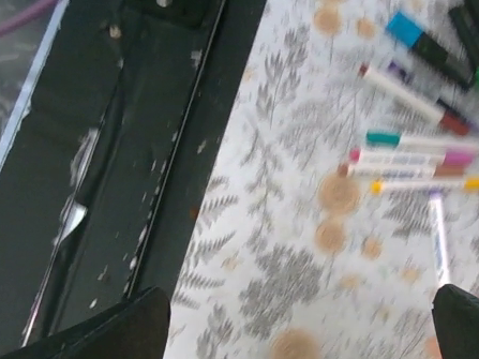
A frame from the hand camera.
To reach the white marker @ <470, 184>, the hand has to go right.
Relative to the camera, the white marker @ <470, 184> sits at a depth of forty-four centimetres.
